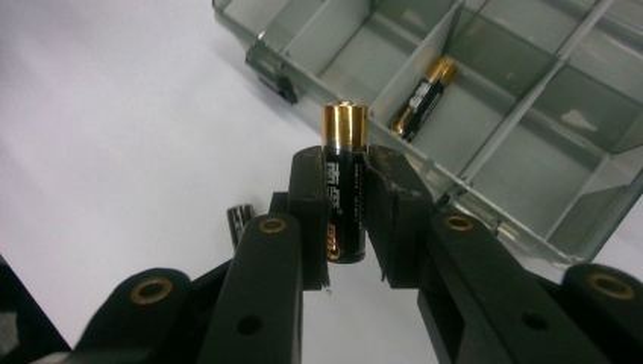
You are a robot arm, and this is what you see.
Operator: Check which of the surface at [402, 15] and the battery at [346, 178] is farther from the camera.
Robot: The surface at [402, 15]
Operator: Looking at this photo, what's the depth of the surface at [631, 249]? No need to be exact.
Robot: Roughly 150 millimeters
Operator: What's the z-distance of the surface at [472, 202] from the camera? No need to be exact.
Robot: Roughly 130 millimeters
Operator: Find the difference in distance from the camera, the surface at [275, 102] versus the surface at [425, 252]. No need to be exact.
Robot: Roughly 113 millimeters
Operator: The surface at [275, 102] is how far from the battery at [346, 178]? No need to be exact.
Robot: Roughly 110 millimeters
